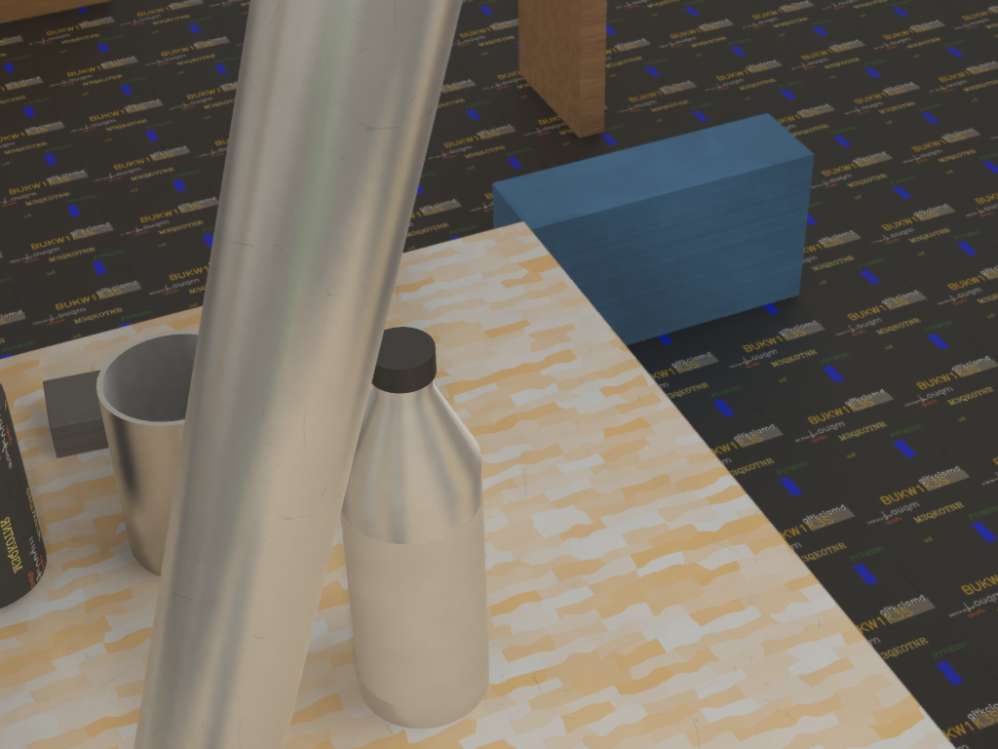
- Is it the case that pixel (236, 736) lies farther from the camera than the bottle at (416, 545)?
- no
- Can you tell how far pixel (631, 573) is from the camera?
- 927mm
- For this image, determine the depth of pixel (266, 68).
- 352mm
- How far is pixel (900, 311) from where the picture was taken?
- 2452mm
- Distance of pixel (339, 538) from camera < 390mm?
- no
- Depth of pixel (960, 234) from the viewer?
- 2599mm
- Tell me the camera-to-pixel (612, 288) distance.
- 2325mm
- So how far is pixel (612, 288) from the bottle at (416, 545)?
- 1579mm
